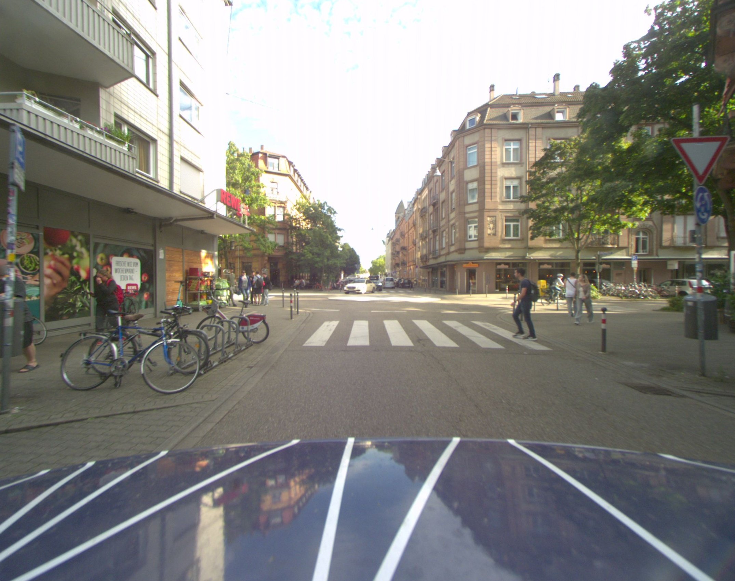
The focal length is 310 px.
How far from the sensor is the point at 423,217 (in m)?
49.6

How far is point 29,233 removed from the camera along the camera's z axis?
20.5 feet

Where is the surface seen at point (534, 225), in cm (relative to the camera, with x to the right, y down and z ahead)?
(1357, -529, 2606)

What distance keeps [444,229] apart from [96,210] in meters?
34.1

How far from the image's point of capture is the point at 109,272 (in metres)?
8.26

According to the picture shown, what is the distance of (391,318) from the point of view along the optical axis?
1188 centimetres

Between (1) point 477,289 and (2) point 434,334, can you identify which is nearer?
(2) point 434,334

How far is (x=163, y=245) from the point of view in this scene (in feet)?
34.3

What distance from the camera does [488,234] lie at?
29.0 m

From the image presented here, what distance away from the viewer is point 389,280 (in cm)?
4761

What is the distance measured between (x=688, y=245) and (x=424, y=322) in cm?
3180

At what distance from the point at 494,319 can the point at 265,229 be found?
115ft

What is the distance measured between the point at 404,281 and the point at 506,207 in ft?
70.5

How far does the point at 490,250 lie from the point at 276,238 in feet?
86.3

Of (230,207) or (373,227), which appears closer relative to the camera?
(230,207)

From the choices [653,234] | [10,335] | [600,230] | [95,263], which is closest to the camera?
[10,335]

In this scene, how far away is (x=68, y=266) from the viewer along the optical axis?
7058 mm

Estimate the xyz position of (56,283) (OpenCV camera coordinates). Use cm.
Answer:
(-712, -15, 675)

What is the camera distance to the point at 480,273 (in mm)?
29438

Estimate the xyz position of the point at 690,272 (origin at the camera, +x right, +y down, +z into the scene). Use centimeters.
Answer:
(3336, -194, 3402)

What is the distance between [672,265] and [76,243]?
1566 inches

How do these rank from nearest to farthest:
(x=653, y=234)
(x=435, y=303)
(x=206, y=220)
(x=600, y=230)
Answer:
(x=206, y=220) → (x=435, y=303) → (x=600, y=230) → (x=653, y=234)

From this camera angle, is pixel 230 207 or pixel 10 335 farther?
pixel 230 207
